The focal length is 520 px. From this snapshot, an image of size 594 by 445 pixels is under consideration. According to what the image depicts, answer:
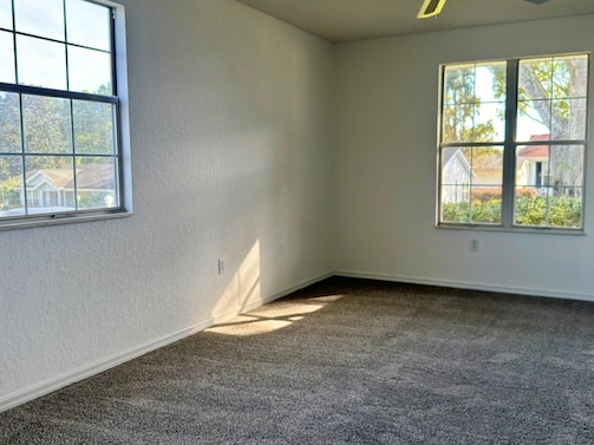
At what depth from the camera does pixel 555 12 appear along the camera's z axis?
445 cm

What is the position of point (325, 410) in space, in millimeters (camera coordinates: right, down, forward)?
(148, 974, 2718)

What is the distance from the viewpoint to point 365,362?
3342 millimetres

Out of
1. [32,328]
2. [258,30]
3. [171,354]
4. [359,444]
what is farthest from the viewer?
[258,30]

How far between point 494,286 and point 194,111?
3364 millimetres

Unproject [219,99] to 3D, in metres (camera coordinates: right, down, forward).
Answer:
(-0.62, -0.98, 4.13)

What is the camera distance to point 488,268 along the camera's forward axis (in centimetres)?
519

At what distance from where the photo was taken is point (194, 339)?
386cm

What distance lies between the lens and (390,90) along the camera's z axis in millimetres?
5488

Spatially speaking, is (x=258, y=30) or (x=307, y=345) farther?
(x=258, y=30)

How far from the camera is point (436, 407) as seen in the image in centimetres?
272

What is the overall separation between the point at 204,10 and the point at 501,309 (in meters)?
3.47

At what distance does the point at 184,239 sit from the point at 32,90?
4.76ft

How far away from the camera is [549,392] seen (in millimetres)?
2867

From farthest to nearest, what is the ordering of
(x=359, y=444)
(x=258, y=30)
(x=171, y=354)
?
(x=258, y=30) → (x=171, y=354) → (x=359, y=444)

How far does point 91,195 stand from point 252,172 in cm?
160

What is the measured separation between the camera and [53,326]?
9.87 ft

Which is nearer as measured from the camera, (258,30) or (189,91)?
(189,91)

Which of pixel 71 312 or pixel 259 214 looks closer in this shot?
pixel 71 312

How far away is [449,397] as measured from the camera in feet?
9.30

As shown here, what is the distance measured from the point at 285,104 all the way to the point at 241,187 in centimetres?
106

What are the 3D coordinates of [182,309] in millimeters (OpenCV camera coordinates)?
(-846, 645, 3893)

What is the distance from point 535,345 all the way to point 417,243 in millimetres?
2038
